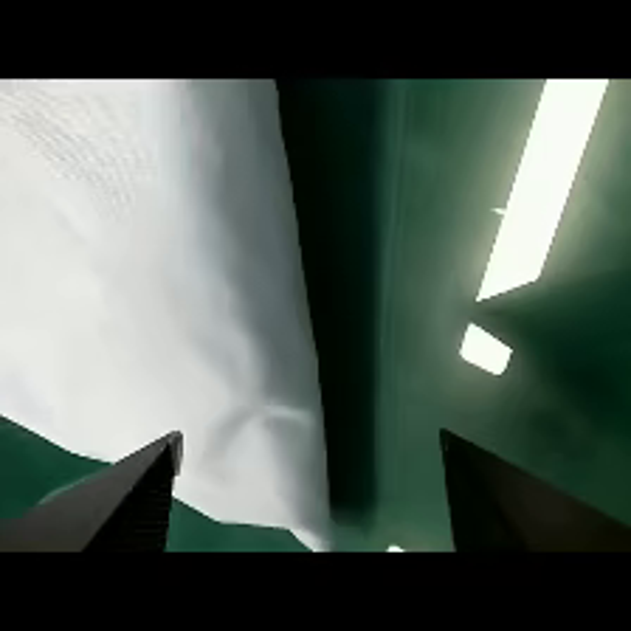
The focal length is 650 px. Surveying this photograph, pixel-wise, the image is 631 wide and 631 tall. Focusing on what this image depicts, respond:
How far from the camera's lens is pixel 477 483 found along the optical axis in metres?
0.137

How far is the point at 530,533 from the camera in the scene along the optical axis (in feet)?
0.374

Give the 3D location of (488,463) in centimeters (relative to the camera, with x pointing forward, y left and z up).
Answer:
(14.0, -4.7, -2.5)

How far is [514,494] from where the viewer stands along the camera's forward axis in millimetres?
125

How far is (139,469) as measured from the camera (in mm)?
142

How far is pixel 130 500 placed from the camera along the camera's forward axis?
132 mm

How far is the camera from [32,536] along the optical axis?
0.110m

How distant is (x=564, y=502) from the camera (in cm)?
11.9

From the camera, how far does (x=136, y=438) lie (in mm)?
240

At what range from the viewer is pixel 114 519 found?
124 millimetres

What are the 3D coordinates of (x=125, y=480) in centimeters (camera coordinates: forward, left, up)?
(13.5, 3.1, -2.7)

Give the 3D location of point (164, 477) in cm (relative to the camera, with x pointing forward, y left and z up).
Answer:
(15.4, 2.6, -3.0)
